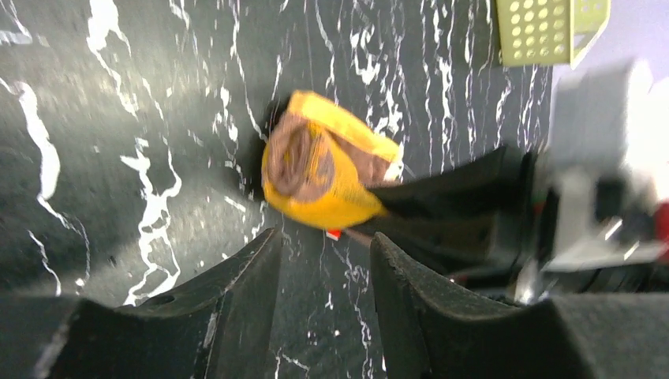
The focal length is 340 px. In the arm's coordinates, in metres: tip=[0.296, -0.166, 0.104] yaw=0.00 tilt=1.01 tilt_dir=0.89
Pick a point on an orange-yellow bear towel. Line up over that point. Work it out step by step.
Orange-yellow bear towel: pixel (328, 159)
Going straight down, the gripper lands at: (224, 206)
Error right in the picture ≈ 0.040 m
Error up in the picture ≈ 0.029 m
Picture right, in the arm's axes = (cos(yaw), sin(yaw)) = (cos(0.00), sin(0.00)) = (1.000, 0.000)
Picture up, in the arm's axes = (-sin(yaw), cos(yaw)) = (0.000, 1.000)
Move = error right × picture right + error up × picture up = 0.040 × (1.000, 0.000) + 0.029 × (0.000, 1.000) = (0.040, 0.029) m
New position = tip + move = (0.296, -0.166) + (0.040, 0.029) = (0.336, -0.137) m
Length of the move = √(0.040² + 0.029²) = 0.049 m
Lined up before the move (within 0.02 m)? 0.049 ≥ 0.02, so no
